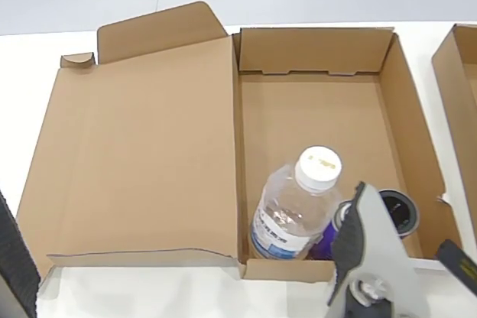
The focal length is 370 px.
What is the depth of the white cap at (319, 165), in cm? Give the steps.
True size: about 3.4 cm
Opposite edges: (307, 190), (328, 148)
Size in pixels = sqrt((328 - 307)^2 + (190 - 148)^2) = 47 px
Distance = focal length * true size / size in pixels = 370 * 3.4 / 47 = 26.8 cm
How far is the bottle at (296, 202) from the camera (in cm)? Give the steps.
True size: about 5.9 cm
Opposite edges: (266, 184), (328, 222)
Size in pixels = sqrt((328 - 266)^2 + (222 - 184)^2) = 73 px
Distance = focal length * true size / size in pixels = 370 * 5.9 / 73 = 29.9 cm
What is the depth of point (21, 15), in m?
1.90
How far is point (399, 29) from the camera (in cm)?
56.9
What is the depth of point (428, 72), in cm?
52.5
